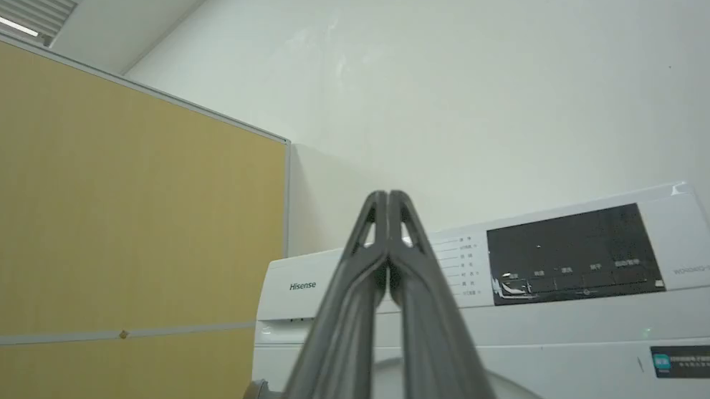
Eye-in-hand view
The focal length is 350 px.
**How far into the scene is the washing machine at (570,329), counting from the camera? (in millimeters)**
320

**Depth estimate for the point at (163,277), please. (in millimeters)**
1031

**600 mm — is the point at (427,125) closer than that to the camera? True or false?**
False.

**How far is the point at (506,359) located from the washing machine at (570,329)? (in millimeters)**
71

